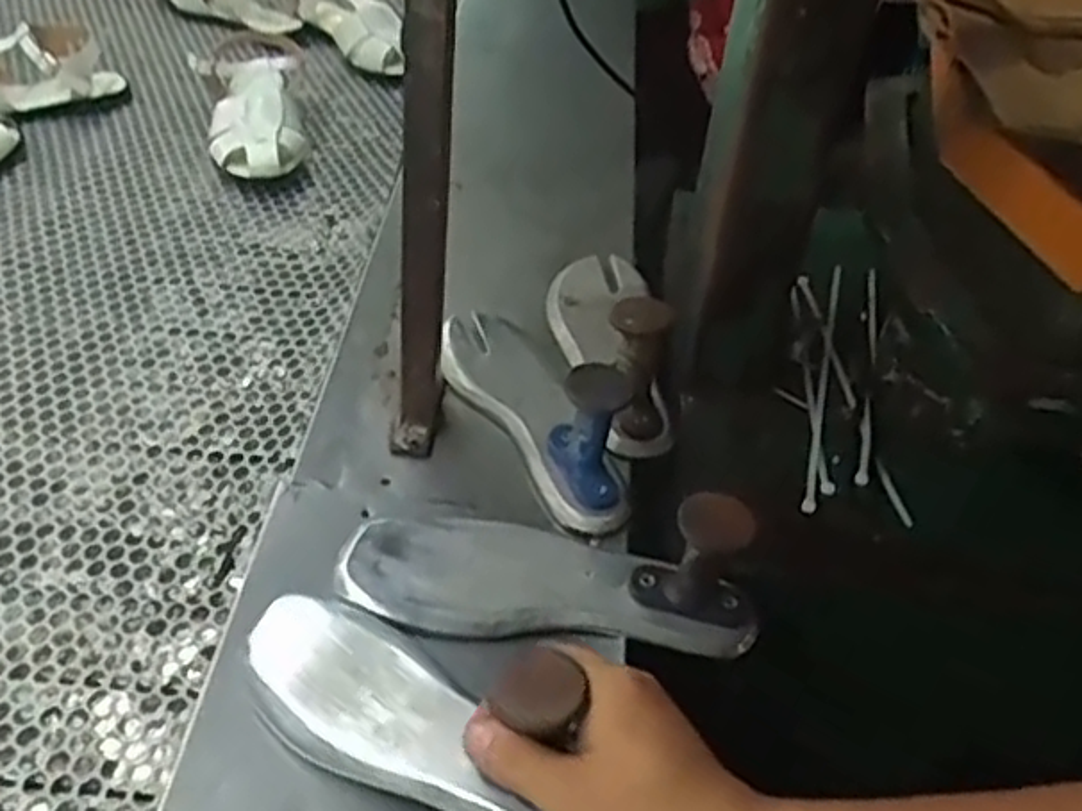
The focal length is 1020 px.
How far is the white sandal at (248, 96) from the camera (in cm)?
108.3
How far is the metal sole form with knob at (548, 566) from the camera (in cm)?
62.2
